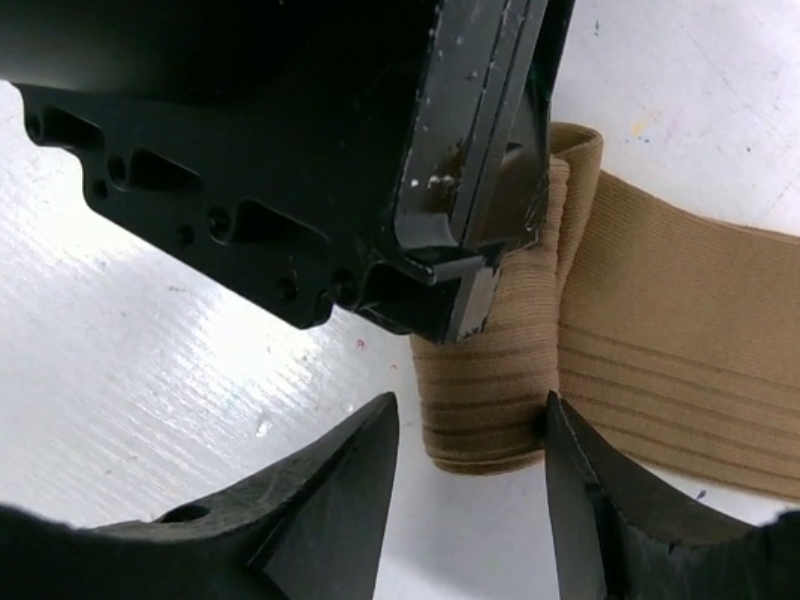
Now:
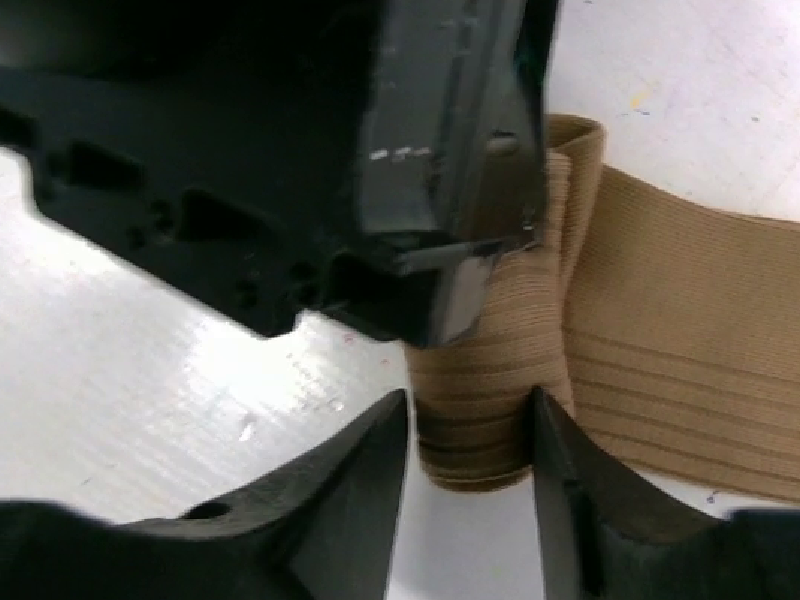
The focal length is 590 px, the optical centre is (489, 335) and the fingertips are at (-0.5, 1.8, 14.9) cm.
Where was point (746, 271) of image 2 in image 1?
[733, 276]
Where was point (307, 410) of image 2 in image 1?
[319, 410]
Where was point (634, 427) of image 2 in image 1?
[623, 418]
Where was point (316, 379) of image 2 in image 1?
[328, 381]
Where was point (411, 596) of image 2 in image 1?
[413, 579]
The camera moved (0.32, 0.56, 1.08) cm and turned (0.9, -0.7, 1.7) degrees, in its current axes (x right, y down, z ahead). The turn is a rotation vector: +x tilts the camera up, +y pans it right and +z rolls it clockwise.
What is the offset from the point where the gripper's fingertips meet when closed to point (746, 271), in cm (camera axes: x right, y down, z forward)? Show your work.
In image 1: (733, 276)
Lens distortion: small
Without the rotation = (733, 276) rotated by (-0.9, 0.7, -1.7) degrees = (739, 278)
Disparity in x = 739 − 746 = -7 px, too small to triangulate
Estimated depth ≈ 16.7 cm
Right of the camera = (x − centre x) × depth ÷ focal length = (746 − 489) × 16.7 ÷ 590 = 7.3 cm
Down from the camera = (y − centre y) × depth ÷ focal length = (271 − 335) × 16.7 ÷ 590 = -1.8 cm
Offset = (right, down, depth) − fingertips = (7.3, -1.8, 16.7) − (-0.5, 1.8, 14.9) = (7.8, -3.6, 1.8) cm
Would the fingertips close on that exact spot? no
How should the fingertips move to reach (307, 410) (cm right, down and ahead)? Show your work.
In image 1: (319, 410)
Lens distortion: small
Without the rotation = (319, 410) rotated by (-0.9, 0.7, -1.7) degrees = (329, 424)
Disparity in x = 329 − 307 = 22 px
Pixels from centre = 329 − 489 = -160 px
Depth = (focal length × move right − pixels from centre × move ahead) ÷ disparity = (590 × 0.32 − (-160) × 1.08) ÷ 22 = (188.8 − (-172.8)) ÷ 22 = 361.6 ÷ 22 = 16.4 cm
Right of the camera = (x − centre x) × depth ÷ focal length = (307 − 489) × 16.4 ÷ 590 = -5.1 cm
Down from the camera = (y − centre y) × depth ÷ focal length = (410 − 335) × 16.4 ÷ 590 = 2.1 cm
Offset = (right, down, depth) − fingertips = (-5.1, 2.1, 16.4) − (-0.5, 1.8, 14.9) = (-4.6, 0.3, 1.5) cm
Would the fingertips close on that exact spot? maybe
